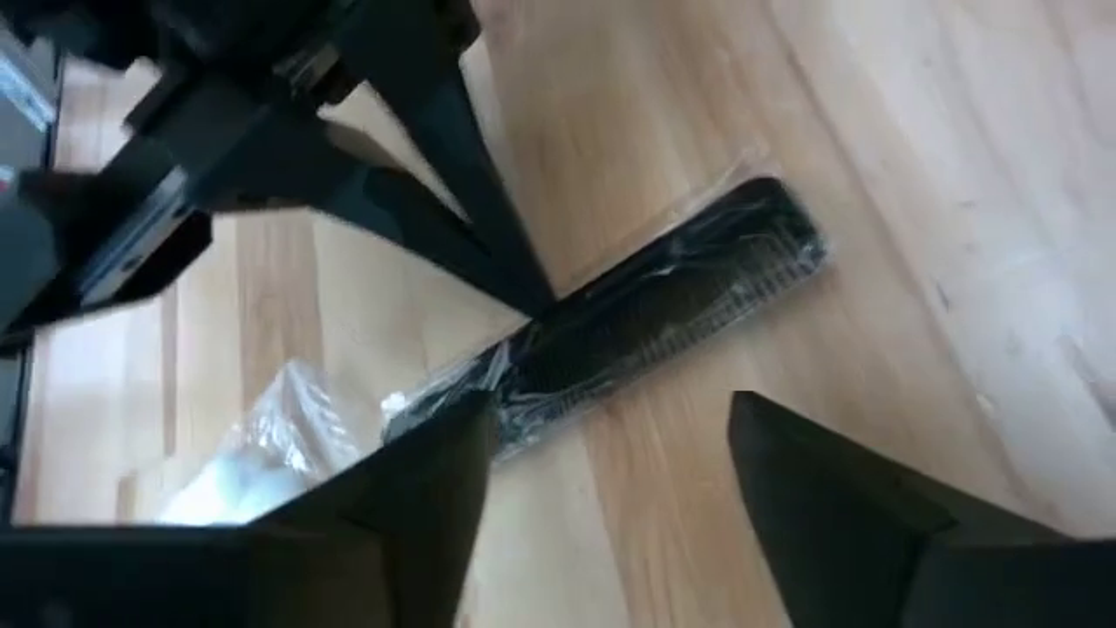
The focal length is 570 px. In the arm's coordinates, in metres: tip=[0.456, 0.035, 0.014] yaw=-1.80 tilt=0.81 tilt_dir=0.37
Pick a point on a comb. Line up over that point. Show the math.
Comb: pixel (679, 306)
Going straight down, the gripper lands at: (652, 422)
Error right in the image ≈ 0.010 m
Error up in the image ≈ 0.024 m
Image right, in the arm's axes = (cos(yaw), sin(yaw)) = (cos(-1.80), sin(-1.80)) = (-0.227, -0.974)
Image up, in the arm's axes = (-sin(yaw), cos(yaw)) = (0.974, -0.227)
Move = error right * image right + error up * image up = 0.010 * (-0.227, -0.974) + 0.024 * (0.974, -0.227) = (0.021, -0.015) m
Target = tip + move = (0.456, 0.035) + (0.021, -0.015) = (0.477, 0.020) m
Length of the move = sqrt(0.021^2 + (-0.015)^2) = 0.026 m
Lined up to begin with (within 0.02 m)? 0.026 >= 0.02, so no
